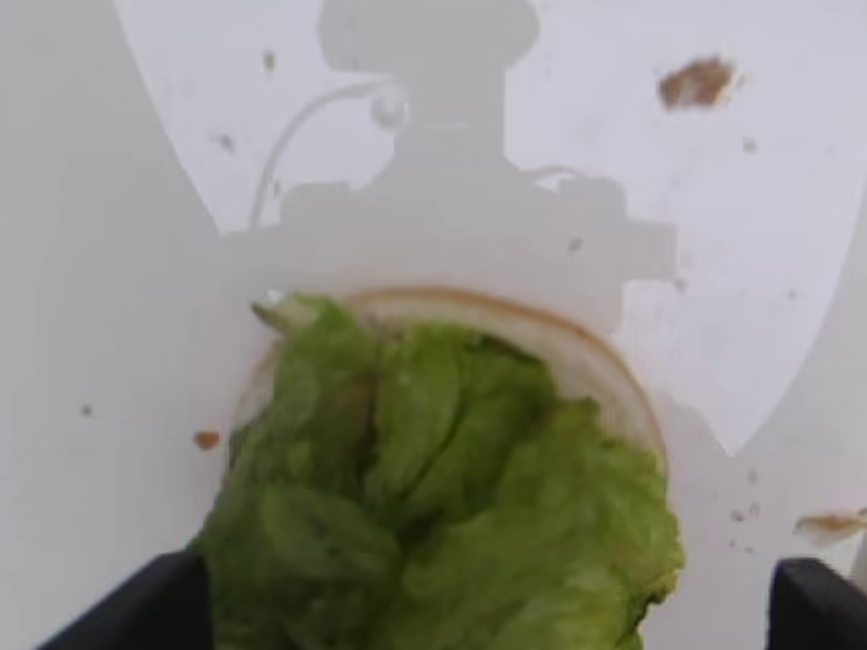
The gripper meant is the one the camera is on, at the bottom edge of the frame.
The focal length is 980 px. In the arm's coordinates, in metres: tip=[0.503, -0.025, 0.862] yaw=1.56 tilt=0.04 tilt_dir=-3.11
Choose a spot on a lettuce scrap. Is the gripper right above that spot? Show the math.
Lettuce scrap: at (439, 554)
Spot straight below the gripper: (489, 439)
Gap right in the picture ~ -0.009 m
Gap up in the picture ~ -0.012 m
Picture right, in the arm's axes = (cos(yaw), sin(yaw)) = (cos(1.56), sin(1.56)) = (0.011, 1.000)
Picture up, in the arm's axes = (-sin(yaw), cos(yaw)) = (-1.000, 0.011)
Move = gap right * picture right + gap up * picture up = -0.009 * (0.011, 1.000) + (-0.012) * (-1.000, 0.011) = (0.012, -0.009) m
Goal = tip + move = (0.503, -0.025) + (0.012, -0.009) = (0.515, -0.034) m
Length of the move = sqrt(0.012**2 + (-0.009)**2) = 0.015 m
Lined up (within 0.02 m)? 0.015 < 0.02, so yes
